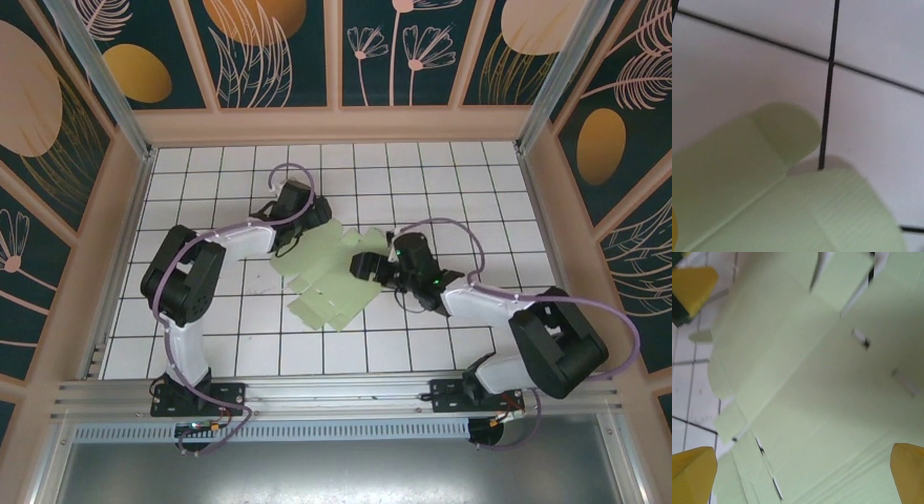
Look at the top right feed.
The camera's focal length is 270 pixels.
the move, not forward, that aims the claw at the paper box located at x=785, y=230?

0.3 in to the left, 1.8 in down

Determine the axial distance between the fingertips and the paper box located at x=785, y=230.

1.4 in

